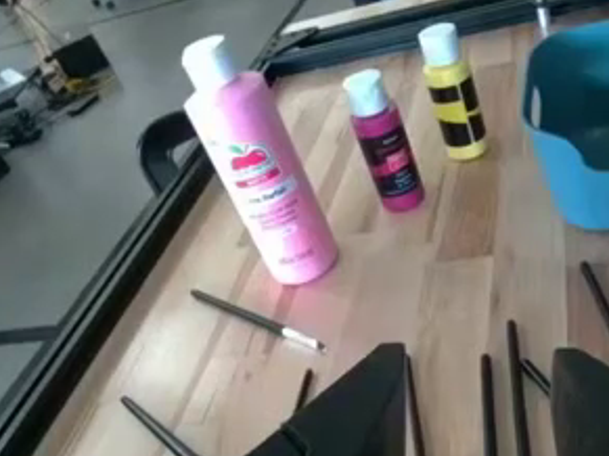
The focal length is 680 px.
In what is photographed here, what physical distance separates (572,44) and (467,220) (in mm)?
137

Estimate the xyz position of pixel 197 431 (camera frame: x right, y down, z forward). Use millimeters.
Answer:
(-58, 115, 389)

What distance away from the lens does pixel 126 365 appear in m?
0.469

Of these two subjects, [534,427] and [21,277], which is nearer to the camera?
[534,427]

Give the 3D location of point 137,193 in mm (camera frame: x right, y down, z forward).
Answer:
(-664, -136, 2930)

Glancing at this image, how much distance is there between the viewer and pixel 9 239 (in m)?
2.997

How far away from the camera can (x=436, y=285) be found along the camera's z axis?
0.411m

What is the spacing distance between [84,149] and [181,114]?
3027 mm

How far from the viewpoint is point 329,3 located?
386.6 cm

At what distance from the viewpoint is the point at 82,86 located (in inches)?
170.60

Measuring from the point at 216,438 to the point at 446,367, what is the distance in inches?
5.24

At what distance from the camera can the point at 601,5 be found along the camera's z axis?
64.7 cm

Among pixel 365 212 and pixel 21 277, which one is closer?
pixel 365 212

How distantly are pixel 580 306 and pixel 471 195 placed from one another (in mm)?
146

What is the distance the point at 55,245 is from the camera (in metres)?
2.789

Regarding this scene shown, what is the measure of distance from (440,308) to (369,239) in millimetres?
102

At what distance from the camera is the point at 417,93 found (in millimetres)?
645

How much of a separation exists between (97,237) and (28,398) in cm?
235.5

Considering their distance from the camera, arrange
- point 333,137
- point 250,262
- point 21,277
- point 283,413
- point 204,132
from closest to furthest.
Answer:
1. point 283,413
2. point 204,132
3. point 250,262
4. point 333,137
5. point 21,277

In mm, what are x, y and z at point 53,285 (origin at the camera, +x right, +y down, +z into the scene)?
(-859, 206, 2530)

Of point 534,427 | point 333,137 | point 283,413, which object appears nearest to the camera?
point 534,427

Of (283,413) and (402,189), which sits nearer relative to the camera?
(283,413)

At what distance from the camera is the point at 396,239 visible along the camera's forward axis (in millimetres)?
467
